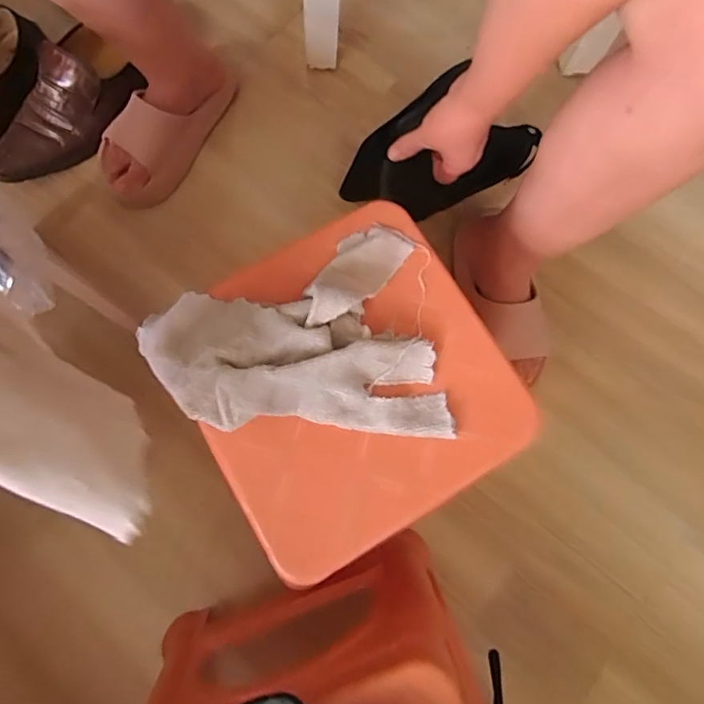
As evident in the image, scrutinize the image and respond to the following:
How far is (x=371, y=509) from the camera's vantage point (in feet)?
1.279

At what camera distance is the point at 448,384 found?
0.411 m

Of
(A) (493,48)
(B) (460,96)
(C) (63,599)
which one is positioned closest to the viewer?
(A) (493,48)

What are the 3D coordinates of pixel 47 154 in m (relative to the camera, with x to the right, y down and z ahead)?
(-0.395, -0.256, 0.675)

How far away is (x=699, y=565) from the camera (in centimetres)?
66.4

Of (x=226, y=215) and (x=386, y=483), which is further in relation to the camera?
(x=226, y=215)

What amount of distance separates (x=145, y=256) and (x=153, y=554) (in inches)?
14.57

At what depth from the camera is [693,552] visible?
669mm

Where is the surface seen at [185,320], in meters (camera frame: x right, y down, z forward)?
(-0.124, -0.025, 0.404)

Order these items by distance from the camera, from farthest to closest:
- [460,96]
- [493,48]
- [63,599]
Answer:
[63,599] > [460,96] > [493,48]

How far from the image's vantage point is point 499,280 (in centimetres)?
60.2

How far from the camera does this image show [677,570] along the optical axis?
671 millimetres

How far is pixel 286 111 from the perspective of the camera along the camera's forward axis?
0.732m

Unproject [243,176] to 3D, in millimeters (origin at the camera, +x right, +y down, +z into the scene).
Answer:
(-148, -240, 719)

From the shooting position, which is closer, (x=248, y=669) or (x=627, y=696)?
(x=248, y=669)

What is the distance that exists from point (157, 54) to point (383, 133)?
0.290 metres

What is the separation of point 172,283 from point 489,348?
0.440m

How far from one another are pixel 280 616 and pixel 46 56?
695 millimetres

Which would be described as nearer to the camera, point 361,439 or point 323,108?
point 361,439

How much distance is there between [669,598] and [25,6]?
1120mm

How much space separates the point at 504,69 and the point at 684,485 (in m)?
0.557

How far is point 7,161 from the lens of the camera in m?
0.666

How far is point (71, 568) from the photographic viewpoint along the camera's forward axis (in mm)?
673
